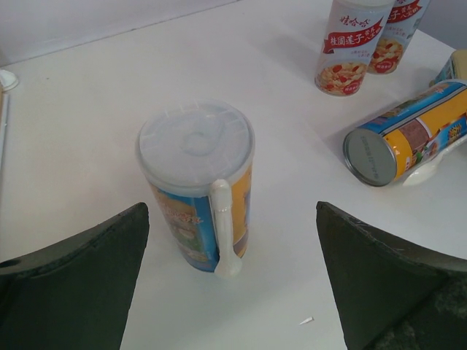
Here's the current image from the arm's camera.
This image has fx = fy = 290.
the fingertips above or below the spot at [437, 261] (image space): above
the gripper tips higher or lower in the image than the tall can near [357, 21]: lower
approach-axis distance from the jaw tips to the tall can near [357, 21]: 244 millimetres
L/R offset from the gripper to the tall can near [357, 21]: right 137 millimetres
